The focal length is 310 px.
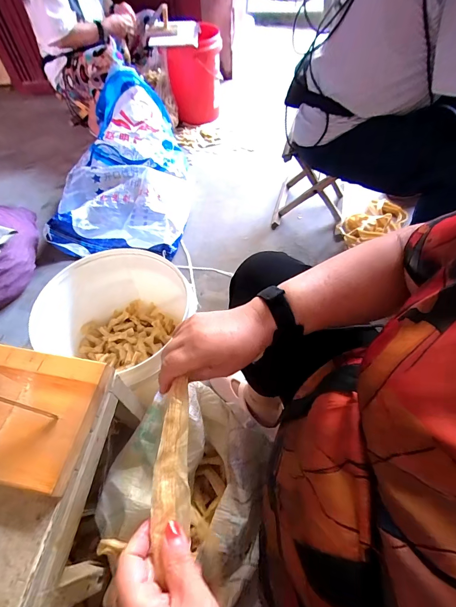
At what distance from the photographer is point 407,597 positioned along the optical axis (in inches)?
6.63

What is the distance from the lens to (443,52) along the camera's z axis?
66.6cm

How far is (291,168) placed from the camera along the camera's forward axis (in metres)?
1.288

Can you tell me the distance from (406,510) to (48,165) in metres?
1.810

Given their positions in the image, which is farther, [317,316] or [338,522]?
[317,316]

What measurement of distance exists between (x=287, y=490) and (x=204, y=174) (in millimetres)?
1347

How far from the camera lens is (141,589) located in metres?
0.226

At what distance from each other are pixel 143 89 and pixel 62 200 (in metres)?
0.545

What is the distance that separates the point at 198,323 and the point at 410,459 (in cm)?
21.7

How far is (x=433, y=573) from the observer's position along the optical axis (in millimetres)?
164

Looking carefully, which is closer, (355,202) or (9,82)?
(355,202)

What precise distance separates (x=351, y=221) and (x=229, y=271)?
512mm

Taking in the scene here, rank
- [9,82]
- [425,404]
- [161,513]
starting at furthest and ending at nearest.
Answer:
[9,82]
[161,513]
[425,404]

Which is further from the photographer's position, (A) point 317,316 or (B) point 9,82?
(B) point 9,82

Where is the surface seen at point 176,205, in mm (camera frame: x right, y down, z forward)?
(-196, -374, 1175)

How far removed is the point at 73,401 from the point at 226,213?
41.72 inches

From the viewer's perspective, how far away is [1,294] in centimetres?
96.3

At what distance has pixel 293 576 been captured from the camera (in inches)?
11.11

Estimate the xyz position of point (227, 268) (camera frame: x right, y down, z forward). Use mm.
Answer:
(-3, -129, 1141)

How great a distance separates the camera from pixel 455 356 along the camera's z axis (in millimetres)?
196

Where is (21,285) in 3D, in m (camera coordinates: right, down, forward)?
(-0.681, -0.059, 1.019)

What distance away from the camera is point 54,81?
1493 mm

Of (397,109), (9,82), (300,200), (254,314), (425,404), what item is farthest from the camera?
(9,82)
